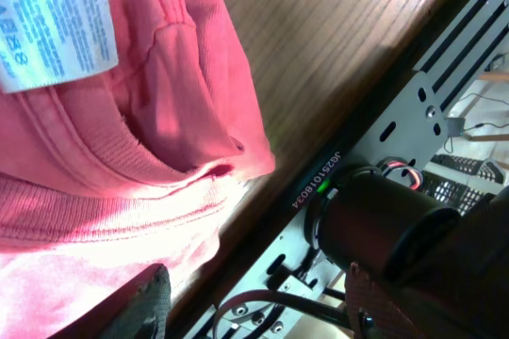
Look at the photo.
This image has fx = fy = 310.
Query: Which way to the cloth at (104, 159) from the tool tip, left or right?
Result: Left.
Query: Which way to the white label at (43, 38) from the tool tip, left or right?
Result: Left.
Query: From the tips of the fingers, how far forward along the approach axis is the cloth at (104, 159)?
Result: 0.8 in.
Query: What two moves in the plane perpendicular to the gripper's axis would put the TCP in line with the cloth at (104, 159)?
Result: Left: 2.0 in; up: 1.2 in.
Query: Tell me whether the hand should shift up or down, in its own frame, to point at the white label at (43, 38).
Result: Up.
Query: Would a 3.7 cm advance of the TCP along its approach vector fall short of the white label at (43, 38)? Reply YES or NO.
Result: NO.
